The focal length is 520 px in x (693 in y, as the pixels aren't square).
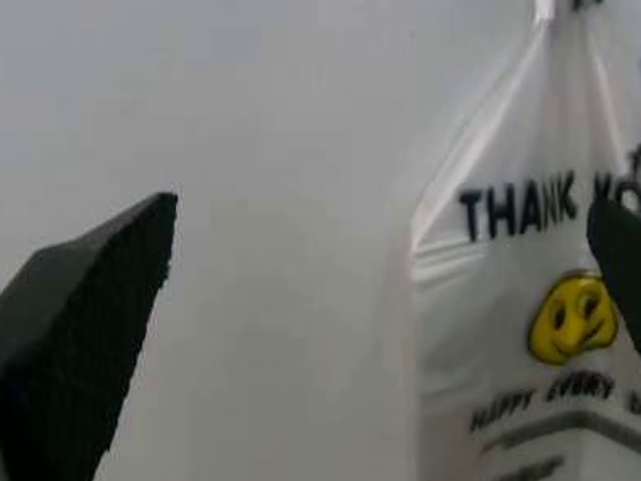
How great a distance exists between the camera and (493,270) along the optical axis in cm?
43.1

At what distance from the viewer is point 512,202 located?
0.428 m

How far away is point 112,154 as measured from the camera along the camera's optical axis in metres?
0.417

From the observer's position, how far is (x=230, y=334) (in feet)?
1.457

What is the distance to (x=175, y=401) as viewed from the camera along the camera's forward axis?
1.465 ft

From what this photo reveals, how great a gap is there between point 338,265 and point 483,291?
123 millimetres

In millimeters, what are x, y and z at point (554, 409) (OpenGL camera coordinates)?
(214, -115, -471)

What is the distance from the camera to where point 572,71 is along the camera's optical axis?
0.432 metres

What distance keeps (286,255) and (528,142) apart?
216mm

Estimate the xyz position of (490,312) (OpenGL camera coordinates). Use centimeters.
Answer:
(14.4, -4.5, -43.7)

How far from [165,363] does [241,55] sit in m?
0.201

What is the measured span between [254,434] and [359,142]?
20.9 cm

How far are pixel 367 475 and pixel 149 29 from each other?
33.8cm

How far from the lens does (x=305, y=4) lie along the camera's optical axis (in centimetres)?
41.7

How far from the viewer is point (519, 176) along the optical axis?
42.8 cm

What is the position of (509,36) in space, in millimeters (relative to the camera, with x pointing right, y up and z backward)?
(162, 131, -435)

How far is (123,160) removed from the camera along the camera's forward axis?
0.418 metres
